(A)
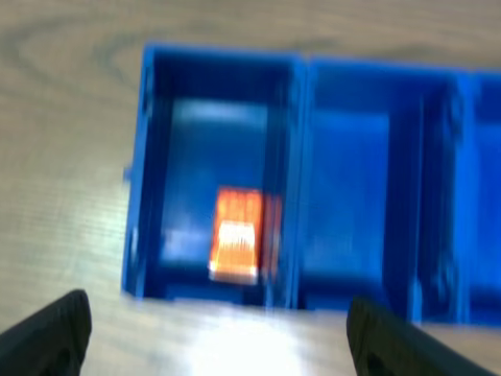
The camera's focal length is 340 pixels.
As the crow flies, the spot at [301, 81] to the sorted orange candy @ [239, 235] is 5in.
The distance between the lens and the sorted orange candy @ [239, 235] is 10in.
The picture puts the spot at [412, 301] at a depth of 10in.
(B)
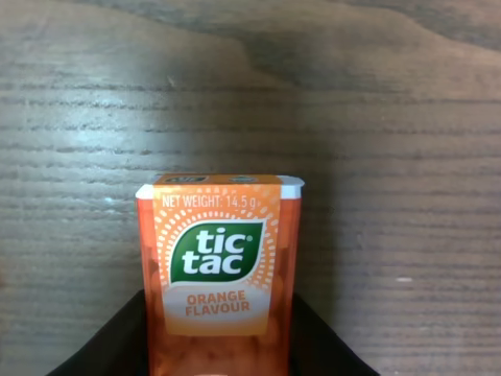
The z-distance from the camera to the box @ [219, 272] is 3in.
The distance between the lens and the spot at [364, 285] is 4in.
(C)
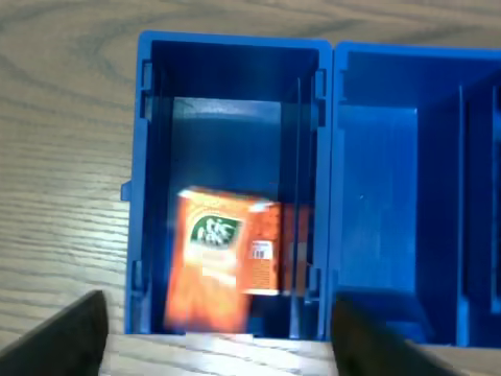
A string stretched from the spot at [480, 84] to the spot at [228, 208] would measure 6in.
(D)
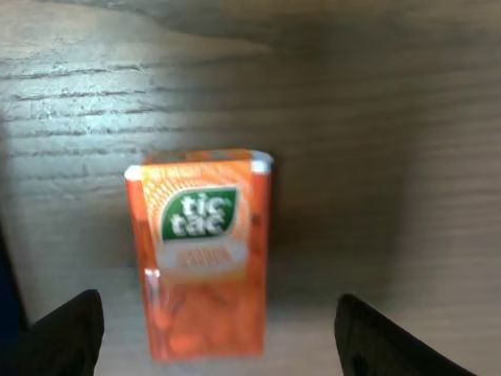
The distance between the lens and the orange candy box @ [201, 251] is 4in.
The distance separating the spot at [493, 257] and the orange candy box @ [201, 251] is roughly 4in.
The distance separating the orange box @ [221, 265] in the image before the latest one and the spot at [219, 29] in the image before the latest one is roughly 7in.
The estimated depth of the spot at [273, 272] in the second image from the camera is 3in.
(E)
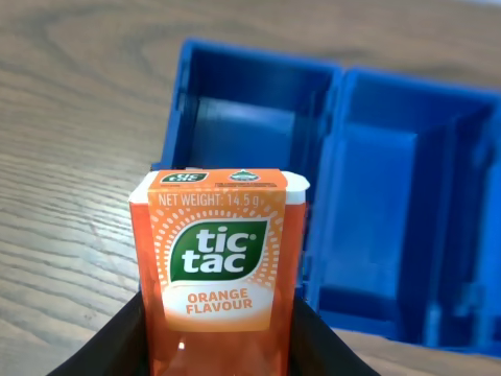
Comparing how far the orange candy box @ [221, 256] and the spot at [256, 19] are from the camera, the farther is the spot at [256, 19].
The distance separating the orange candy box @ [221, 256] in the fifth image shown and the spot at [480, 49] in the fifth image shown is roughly 14in.
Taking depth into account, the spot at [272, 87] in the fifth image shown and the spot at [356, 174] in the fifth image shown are 4in apart.
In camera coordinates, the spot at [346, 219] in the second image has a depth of 4in.
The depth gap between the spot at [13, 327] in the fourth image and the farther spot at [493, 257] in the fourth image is 1in.
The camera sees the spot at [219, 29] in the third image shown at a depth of 10in.
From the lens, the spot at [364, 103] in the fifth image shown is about 10in away.
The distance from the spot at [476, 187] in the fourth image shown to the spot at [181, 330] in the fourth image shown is 4in.
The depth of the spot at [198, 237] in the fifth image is 3in.
